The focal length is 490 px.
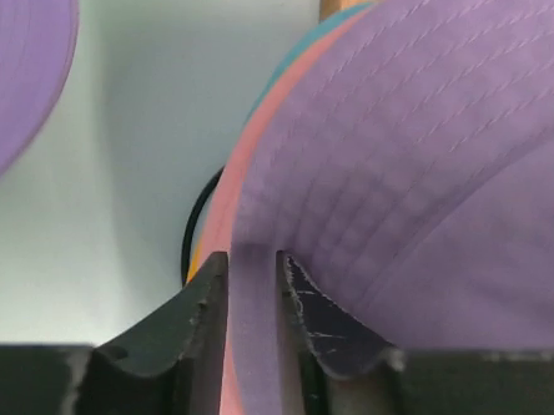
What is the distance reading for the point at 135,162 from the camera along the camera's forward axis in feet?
0.842

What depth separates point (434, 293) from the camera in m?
0.130

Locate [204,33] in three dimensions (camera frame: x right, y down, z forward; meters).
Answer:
(-0.043, -0.103, 0.281)

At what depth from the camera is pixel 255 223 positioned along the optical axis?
0.140 metres

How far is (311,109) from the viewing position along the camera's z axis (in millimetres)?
134

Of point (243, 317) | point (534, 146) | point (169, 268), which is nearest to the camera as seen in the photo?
point (534, 146)

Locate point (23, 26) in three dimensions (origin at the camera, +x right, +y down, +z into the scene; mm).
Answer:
(-86, -61, 158)

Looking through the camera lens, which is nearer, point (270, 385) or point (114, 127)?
point (270, 385)

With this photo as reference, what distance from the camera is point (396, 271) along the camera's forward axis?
0.438 ft

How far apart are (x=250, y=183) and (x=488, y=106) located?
66mm

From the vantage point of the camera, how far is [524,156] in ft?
0.417

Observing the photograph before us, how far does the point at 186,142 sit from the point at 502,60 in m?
0.183

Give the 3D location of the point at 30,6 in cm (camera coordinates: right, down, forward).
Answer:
(-8.3, -6.8, 15.8)

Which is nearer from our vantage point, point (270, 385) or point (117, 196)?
point (270, 385)

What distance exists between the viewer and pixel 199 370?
6.4 centimetres

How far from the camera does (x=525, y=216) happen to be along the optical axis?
12.6 centimetres

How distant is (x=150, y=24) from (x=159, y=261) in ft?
0.427

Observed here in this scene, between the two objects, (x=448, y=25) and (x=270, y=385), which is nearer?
(x=448, y=25)

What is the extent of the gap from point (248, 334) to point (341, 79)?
0.262ft

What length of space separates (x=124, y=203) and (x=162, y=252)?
34 millimetres

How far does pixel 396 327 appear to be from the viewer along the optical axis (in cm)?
13.4

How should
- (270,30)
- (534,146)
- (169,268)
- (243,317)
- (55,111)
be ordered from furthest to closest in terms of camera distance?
(270,30), (169,268), (55,111), (243,317), (534,146)

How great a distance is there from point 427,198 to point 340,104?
0.113ft
